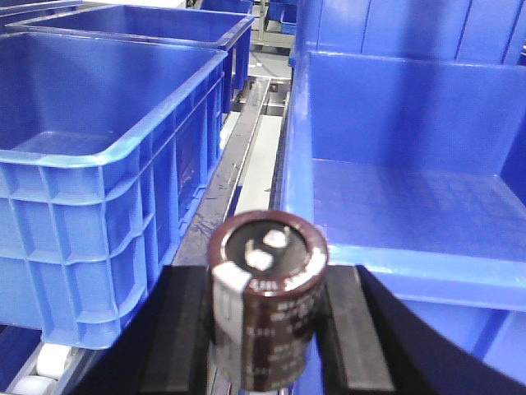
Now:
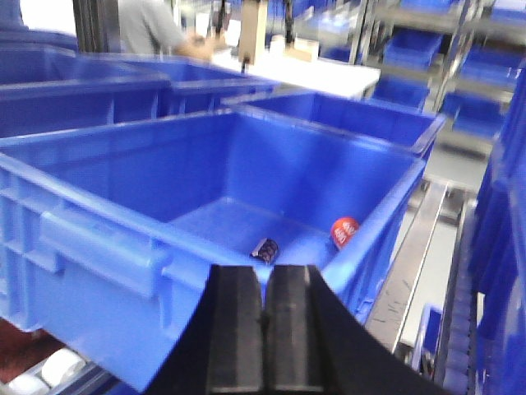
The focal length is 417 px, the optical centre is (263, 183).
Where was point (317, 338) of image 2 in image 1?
on the gripper
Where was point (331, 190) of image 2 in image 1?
[152, 98]
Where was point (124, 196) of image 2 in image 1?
out of view
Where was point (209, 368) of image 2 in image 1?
on the gripper
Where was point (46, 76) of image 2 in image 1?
out of view
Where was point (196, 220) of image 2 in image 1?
hidden
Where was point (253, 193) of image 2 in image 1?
[75, 119]
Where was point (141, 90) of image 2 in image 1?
out of view
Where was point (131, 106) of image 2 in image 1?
out of view
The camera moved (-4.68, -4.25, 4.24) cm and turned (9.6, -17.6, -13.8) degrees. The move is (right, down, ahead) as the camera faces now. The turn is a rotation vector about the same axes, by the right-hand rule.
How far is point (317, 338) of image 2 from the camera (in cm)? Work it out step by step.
In image 1: it moves with the camera, so can't triangulate
Estimated depth: about 8.5 cm
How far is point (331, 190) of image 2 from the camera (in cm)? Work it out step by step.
In image 1: (152, 98)
Lens distortion: small
With the camera's turn undone = (152, 98) rotated by (-9.6, 17.6, 13.8) degrees = (297, 162)
Disparity in x = 297 - 331 = -34 px
Pixels from centre = 297 - 263 = 34 px
Depth = (focal length * move right - pixels from centre * move ahead) / disparity = (417 * (-4.68) - 34 * 4.24) / (-34) = (-1951.56 - 144.16) / (-34) = -2095.72 / (-34) = 61.6 cm
